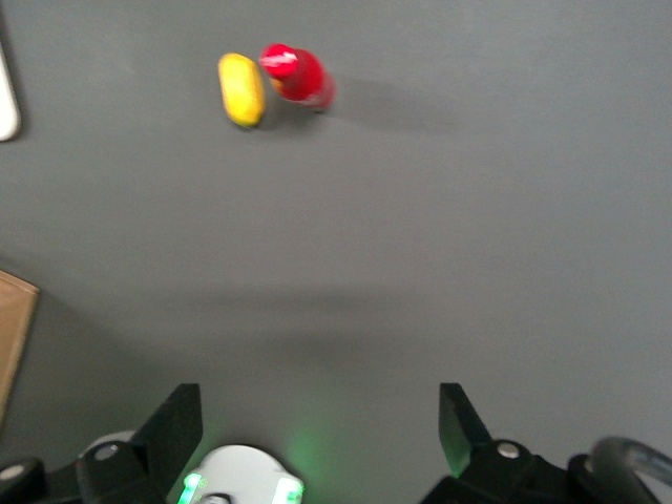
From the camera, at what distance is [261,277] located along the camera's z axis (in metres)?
0.57

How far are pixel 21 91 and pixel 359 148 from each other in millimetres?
463

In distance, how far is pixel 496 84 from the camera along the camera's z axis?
48.4cm

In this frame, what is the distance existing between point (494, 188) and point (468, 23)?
7.77 inches

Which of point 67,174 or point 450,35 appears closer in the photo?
point 450,35

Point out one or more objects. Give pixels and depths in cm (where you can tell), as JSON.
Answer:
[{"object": "tray", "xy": [5, 99]}, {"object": "coke bottle", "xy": [297, 76], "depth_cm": 35.2}]

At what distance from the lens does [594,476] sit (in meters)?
0.09

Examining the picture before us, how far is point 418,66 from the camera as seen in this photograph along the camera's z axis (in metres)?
0.49

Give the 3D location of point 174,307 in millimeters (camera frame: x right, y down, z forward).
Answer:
(-246, 81, 598)

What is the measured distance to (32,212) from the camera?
0.58 meters

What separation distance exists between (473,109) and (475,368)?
35.2 centimetres

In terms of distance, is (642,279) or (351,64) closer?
(351,64)

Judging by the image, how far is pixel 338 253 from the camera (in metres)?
0.55

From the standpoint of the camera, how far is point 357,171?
1.722 feet

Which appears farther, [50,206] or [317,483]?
[317,483]

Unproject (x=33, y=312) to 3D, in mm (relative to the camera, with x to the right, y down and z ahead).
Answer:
(-479, 93, 623)

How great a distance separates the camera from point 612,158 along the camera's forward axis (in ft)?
1.62

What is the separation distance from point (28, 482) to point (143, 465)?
0.075 ft
